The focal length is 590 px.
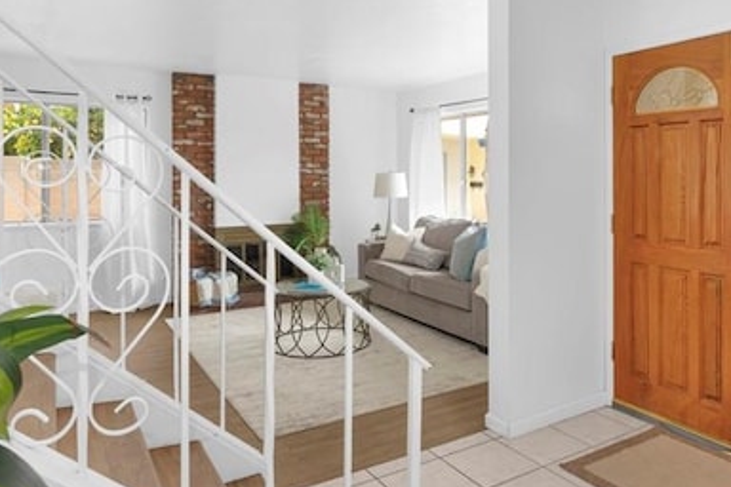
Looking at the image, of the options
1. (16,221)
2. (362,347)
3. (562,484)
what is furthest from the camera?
(16,221)

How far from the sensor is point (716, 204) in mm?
2672

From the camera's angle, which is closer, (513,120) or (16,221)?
(513,120)

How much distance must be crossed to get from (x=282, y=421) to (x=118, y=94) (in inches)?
161

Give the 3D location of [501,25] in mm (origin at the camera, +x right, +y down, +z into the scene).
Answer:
(673, -1076, 2785)

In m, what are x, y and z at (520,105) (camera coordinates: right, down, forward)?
(0.77, -0.68, 2.82)

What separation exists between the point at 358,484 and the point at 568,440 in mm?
1047

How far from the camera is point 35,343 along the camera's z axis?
0.81m

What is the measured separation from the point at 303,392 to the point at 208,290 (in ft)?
9.01

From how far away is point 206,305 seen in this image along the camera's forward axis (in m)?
6.08

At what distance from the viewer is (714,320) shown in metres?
2.74

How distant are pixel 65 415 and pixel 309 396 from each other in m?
1.56

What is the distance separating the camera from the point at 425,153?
277 inches

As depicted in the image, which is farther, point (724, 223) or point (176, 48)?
point (176, 48)

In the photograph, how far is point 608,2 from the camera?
119 inches

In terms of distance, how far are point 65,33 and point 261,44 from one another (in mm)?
1436

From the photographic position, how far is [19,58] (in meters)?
5.50

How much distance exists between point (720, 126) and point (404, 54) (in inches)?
125

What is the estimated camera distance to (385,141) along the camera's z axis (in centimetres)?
756

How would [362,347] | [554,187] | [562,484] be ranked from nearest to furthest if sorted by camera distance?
[562,484] < [554,187] < [362,347]

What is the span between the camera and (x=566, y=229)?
3.04 m

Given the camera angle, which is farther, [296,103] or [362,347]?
[296,103]

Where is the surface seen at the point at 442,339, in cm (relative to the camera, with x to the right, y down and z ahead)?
(63, 75, 478)
